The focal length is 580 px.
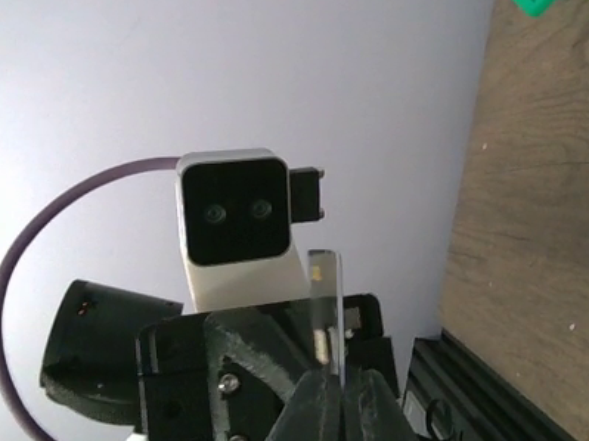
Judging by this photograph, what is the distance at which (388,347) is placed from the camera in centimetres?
24.7

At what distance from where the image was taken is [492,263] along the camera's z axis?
1.774 feet

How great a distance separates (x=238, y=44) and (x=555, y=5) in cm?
36.2

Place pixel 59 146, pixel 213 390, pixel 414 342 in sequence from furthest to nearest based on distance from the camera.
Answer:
1. pixel 414 342
2. pixel 59 146
3. pixel 213 390

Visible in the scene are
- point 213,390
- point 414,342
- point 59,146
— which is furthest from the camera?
point 414,342

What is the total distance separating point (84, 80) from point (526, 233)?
1.702 feet

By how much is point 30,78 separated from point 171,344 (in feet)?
1.878

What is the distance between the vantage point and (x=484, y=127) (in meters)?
0.609

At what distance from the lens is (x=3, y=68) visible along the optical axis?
2.225ft

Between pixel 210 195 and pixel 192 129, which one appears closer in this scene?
pixel 210 195

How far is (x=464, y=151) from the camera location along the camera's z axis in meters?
0.721

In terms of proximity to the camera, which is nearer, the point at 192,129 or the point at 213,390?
the point at 213,390

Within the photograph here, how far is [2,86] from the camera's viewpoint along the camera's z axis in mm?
680

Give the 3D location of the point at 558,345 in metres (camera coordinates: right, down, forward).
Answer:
(0.191, 0.091, 0.407)

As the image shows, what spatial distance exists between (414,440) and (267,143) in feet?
2.135

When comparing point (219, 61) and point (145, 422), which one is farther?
point (219, 61)

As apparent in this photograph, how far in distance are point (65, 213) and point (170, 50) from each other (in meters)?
0.229

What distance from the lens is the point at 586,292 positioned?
1.248 feet

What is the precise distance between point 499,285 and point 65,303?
380 mm

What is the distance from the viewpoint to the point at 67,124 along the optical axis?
0.689 m

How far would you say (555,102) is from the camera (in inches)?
18.14

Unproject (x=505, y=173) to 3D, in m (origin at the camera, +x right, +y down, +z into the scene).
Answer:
(0.203, -0.045, 0.540)

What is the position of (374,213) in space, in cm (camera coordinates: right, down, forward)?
(10.1, -1.0, 72.1)
